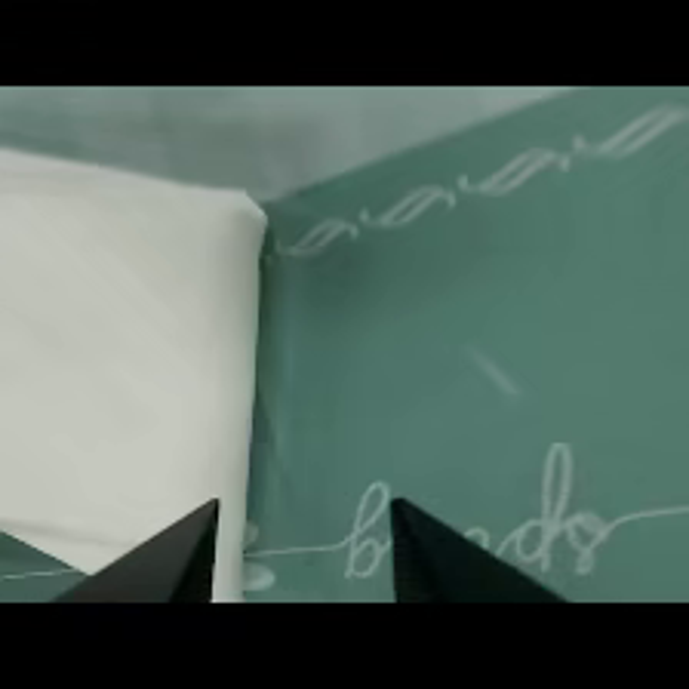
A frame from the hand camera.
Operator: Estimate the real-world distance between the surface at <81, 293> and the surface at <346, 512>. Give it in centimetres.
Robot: 14.8
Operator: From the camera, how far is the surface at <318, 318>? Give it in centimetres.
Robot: 27.6
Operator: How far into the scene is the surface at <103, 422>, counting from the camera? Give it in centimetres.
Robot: 31.4
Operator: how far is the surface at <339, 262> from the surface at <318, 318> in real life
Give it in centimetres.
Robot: 2.4
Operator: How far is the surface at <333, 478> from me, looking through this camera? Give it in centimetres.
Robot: 28.7
